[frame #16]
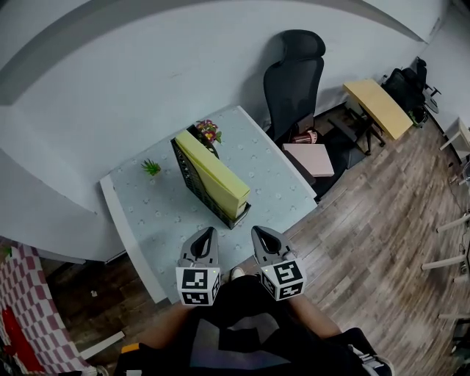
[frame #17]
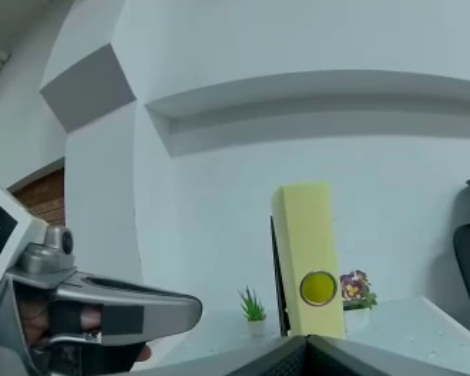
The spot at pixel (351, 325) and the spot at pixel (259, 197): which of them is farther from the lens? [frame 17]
spot at pixel (259, 197)
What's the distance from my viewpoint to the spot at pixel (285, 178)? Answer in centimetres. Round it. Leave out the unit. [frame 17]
72
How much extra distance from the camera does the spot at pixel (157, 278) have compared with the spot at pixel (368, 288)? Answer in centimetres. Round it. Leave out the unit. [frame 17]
27
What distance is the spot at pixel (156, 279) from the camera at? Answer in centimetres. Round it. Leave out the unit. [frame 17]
69
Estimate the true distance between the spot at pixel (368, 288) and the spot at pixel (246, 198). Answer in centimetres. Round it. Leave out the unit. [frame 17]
49
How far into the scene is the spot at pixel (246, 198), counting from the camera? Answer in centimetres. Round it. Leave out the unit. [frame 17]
76
